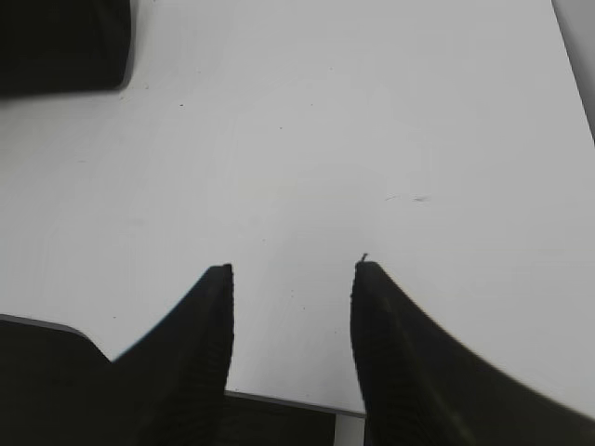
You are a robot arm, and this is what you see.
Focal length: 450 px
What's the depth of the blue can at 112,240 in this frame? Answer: not found
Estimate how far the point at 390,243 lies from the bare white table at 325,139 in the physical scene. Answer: 10.7 cm
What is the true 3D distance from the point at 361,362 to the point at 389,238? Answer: 24.0 cm
